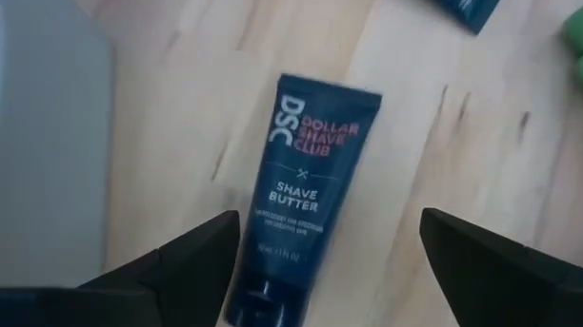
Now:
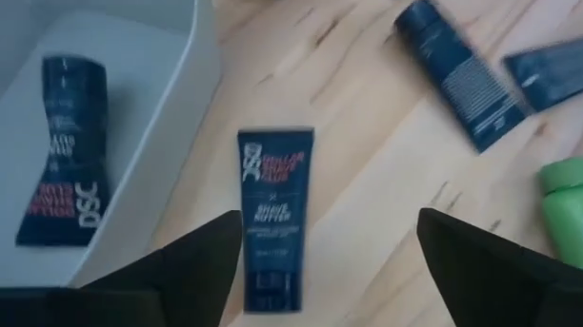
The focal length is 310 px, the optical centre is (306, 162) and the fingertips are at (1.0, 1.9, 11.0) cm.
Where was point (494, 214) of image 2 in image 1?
[519, 108]
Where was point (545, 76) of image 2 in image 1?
out of view
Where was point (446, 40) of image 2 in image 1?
out of view
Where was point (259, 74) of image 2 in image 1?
[162, 36]
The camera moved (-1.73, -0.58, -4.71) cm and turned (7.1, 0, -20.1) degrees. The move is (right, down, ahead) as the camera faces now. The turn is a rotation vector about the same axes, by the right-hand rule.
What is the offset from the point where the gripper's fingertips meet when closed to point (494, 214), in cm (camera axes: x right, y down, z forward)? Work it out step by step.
Same point in image 1: (519, 108)
Lens distortion: small
Corrected for the turn = (519, 108) rotated by (-7.1, 0, 20.1) degrees = (518, 222)
Disparity in x = 518 - 494 = 24 px
Pixels from centre = 518 - 306 = 212 px
Depth = (focal length * move right - pixels from centre * move ahead) / disparity = (310 * (-1.73) - 212 * (-4.71)) / 24 = (-536.3 - (-998.52)) / 24 = 462.22 / 24 = 19.3 cm
Right of the camera: about 11.9 cm
Down from the camera: about 3.3 cm
From the fingertips = (right, down, depth) - fingertips = (11.9, 3.3, 19.3) - (1.0, 1.9, 11.0) = (10.9, 1.4, 8.3) cm
Would the fingertips close on that exact spot? no
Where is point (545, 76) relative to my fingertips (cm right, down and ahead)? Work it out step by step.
Same point in image 1: out of view, so can't triangulate
Estimated depth: about 20.1 cm
Right of the camera: about 15.7 cm
Down from the camera: about -5.7 cm
From the fingertips = (right, down, depth) - fingertips = (15.7, -5.7, 20.1) - (1.0, 1.9, 11.0) = (14.7, -7.6, 9.1) cm
Would the fingertips close on that exact spot? no
